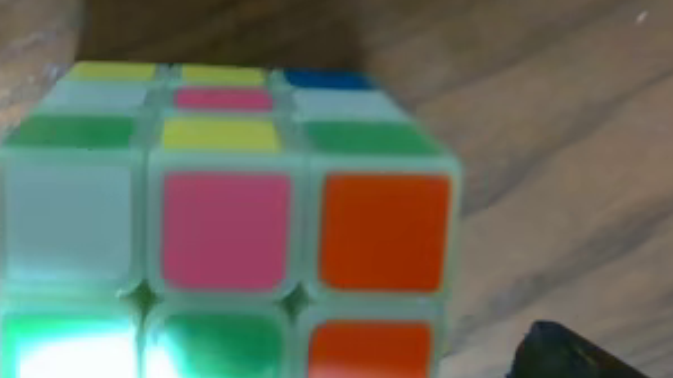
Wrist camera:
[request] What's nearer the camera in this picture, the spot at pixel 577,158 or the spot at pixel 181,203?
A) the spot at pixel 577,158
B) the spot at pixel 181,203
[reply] B) the spot at pixel 181,203
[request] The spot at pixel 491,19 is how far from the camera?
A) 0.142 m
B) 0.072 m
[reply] A) 0.142 m
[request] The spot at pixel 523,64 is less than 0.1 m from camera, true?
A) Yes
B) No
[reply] B) No
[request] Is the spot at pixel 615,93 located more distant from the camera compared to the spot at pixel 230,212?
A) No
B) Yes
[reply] B) Yes
